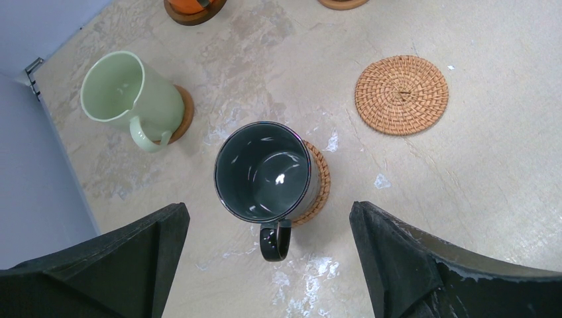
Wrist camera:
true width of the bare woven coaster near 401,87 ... 9.9 cm
